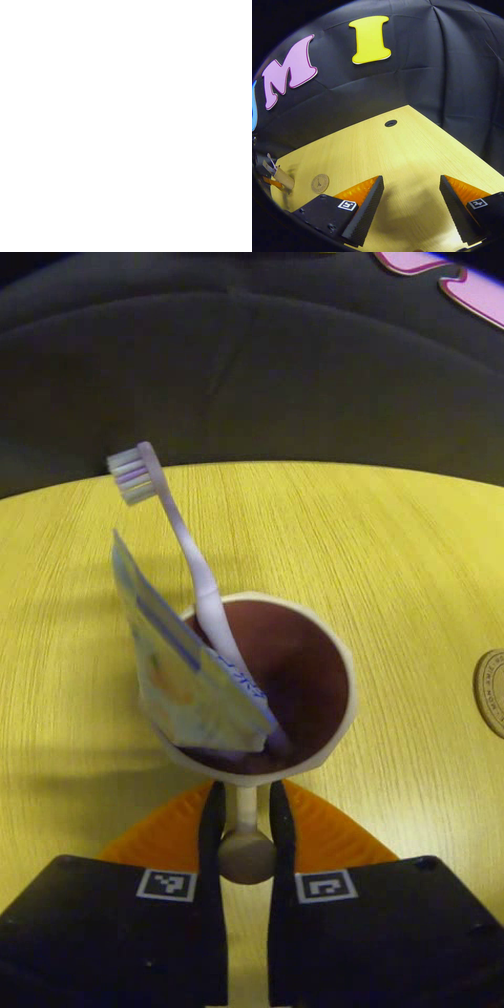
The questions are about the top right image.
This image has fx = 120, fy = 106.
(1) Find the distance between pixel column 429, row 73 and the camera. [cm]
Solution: 46.2cm.
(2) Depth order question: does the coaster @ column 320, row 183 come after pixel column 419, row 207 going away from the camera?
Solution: Yep.
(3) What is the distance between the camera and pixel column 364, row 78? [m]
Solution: 0.456m.
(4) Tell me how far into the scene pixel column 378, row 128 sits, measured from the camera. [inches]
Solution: 18.4in.
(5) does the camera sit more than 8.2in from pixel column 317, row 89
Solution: Yep.
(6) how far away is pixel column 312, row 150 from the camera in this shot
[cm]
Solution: 48.8cm.
